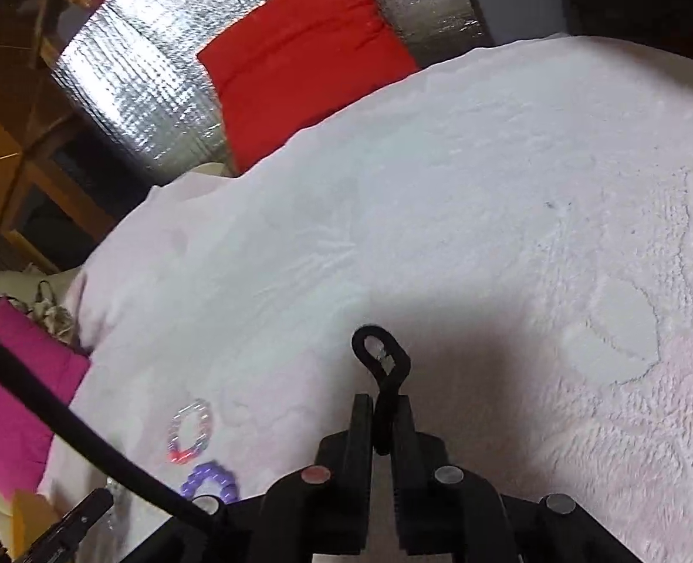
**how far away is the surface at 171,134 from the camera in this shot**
88.7 cm.

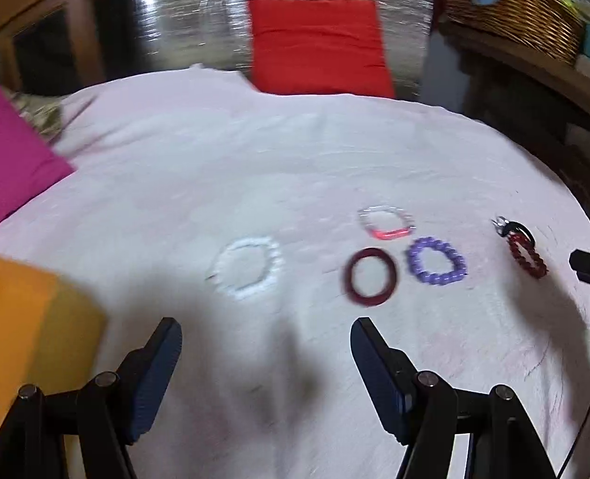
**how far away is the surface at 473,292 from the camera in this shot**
21.7 cm.

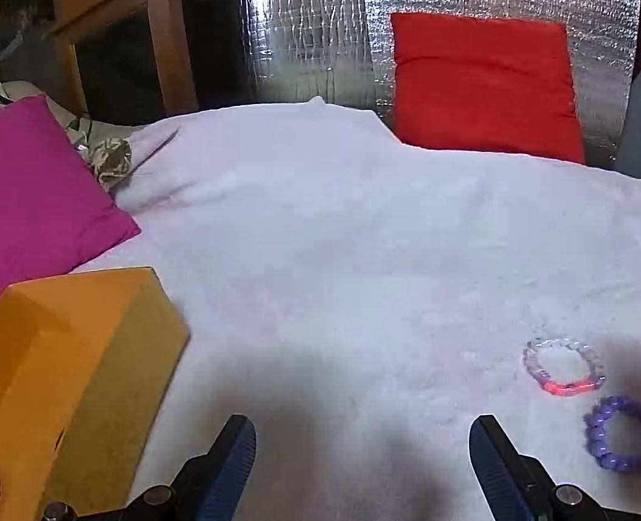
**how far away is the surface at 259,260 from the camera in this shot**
34.1 cm.

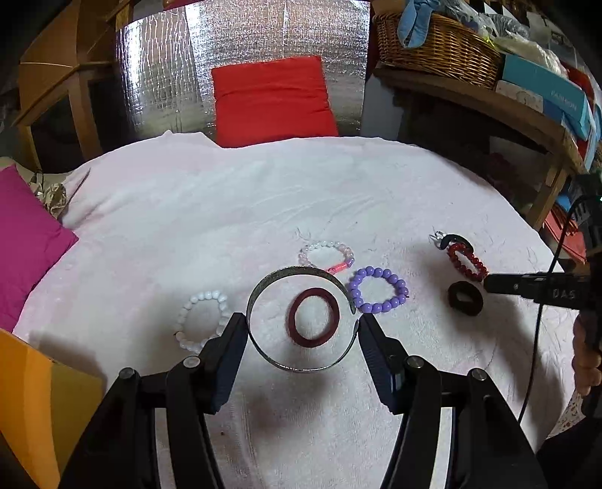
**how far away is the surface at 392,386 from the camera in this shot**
6.8 cm.

